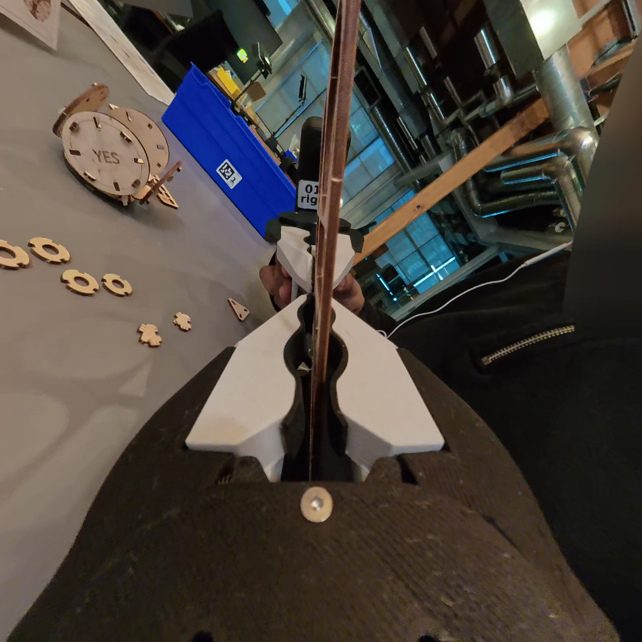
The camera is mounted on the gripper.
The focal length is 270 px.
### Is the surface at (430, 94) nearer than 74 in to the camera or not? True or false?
false

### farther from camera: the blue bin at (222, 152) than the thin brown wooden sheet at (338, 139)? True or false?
true

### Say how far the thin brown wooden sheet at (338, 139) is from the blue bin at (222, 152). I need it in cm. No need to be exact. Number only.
52

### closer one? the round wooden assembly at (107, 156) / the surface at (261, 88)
round wooden assembly at (107, 156)

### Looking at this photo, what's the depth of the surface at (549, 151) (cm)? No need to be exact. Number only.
212

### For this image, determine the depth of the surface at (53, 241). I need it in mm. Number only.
163

